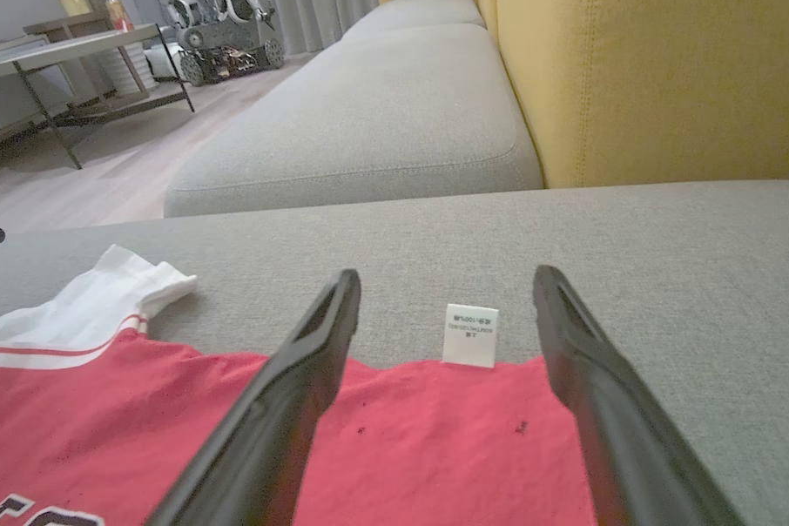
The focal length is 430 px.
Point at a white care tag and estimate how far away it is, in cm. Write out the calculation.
Location: (470, 334)
Edge pixels: (467, 364), (473, 306)
Apparent size = √((473 − 467)² + (364 − 306)²) = 58 px
Real size ≈ 3.0 cm
Distance = focal length × real size ÷ apparent size = 430 × 3.0 ÷ 58 = 22.2 cm
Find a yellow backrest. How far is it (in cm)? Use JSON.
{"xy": [667, 38], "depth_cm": 41.6}
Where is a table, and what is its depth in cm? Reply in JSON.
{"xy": [60, 50], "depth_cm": 162.8}
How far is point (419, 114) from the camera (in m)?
0.652
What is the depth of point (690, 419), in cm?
19.1
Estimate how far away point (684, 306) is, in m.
0.247
